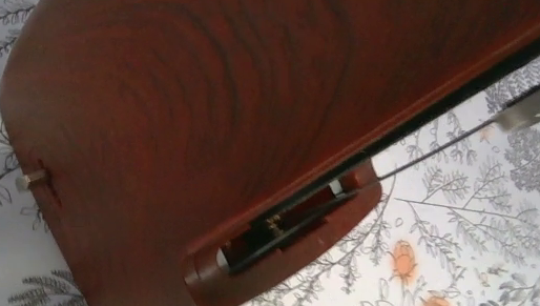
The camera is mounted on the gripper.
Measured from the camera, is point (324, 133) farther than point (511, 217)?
no
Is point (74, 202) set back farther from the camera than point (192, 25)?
yes
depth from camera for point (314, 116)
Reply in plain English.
Around 2.9 inches.
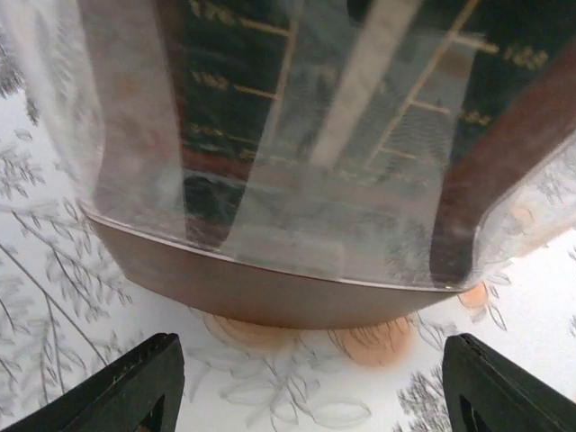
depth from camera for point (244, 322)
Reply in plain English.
Around 5.2 inches.
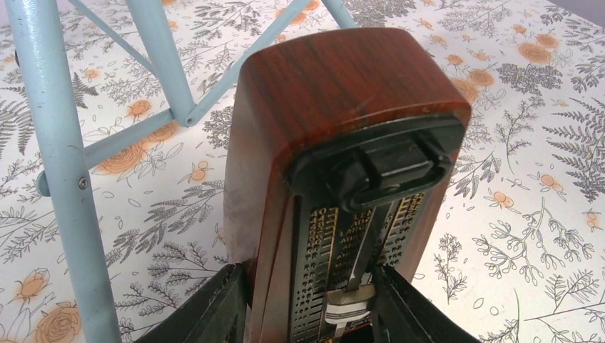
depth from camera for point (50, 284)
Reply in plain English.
Around 8.4 inches.
